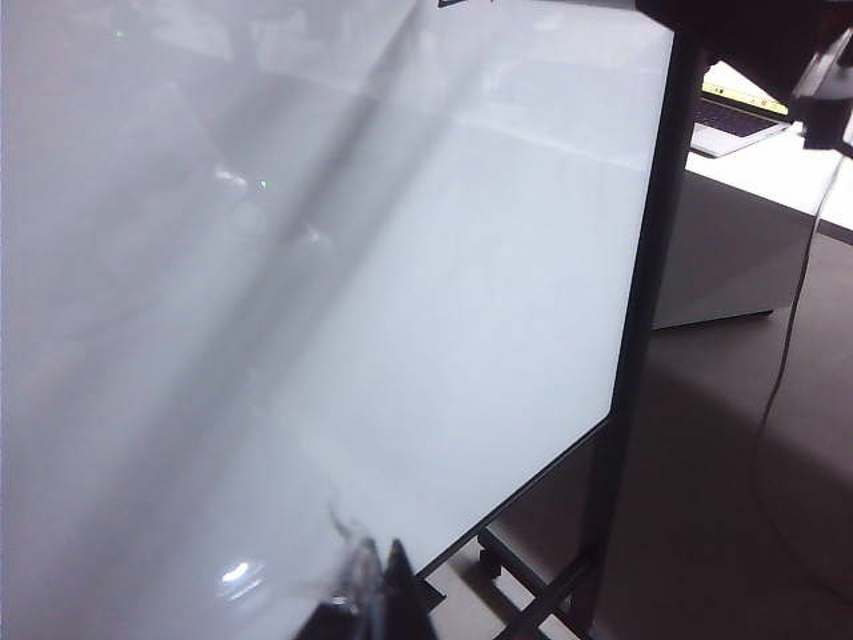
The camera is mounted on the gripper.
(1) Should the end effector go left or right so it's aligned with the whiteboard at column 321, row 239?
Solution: Left.
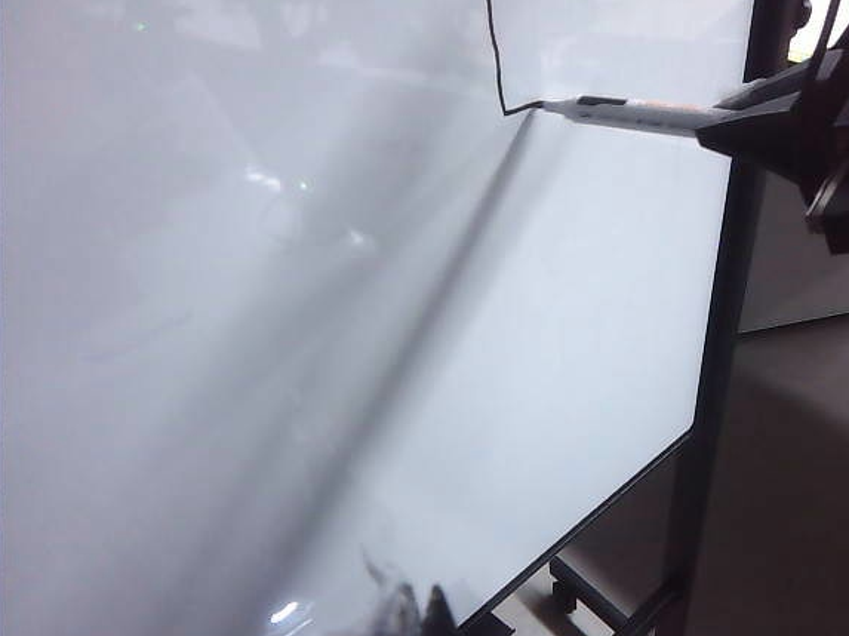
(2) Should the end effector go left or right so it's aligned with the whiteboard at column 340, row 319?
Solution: Left.
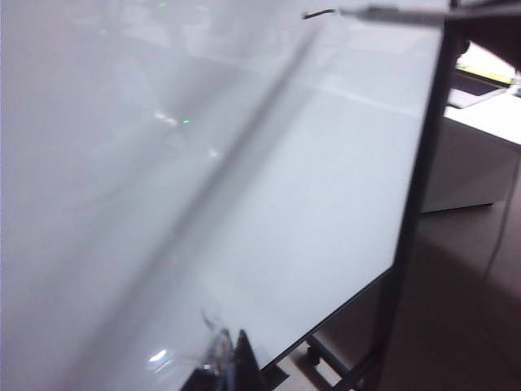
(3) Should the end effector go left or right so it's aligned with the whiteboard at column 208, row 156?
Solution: Left.
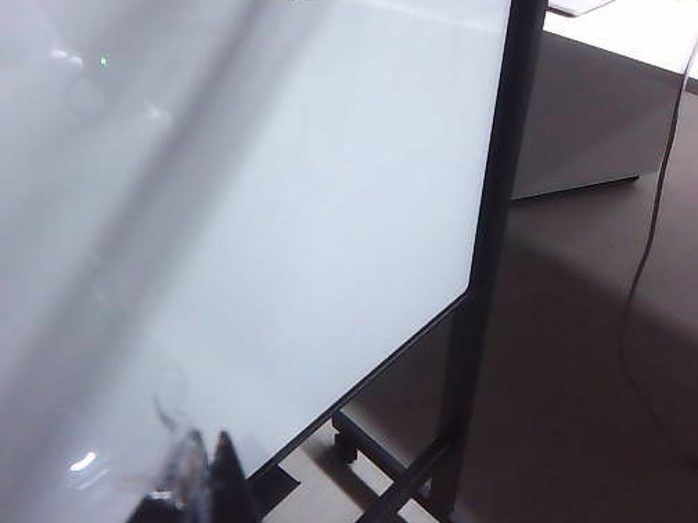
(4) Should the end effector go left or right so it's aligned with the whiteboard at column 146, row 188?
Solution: Left.
